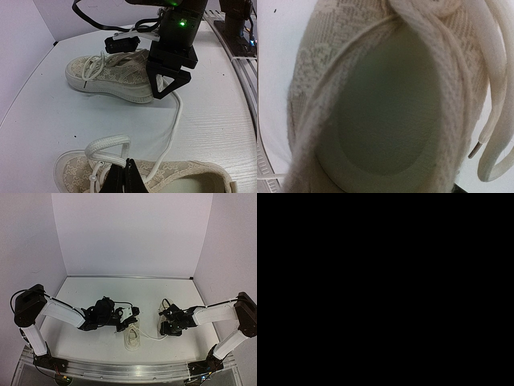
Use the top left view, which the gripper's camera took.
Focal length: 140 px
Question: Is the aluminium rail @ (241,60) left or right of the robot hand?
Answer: Right.

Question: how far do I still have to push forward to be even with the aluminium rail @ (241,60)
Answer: Approx. 18.9 centimeters.

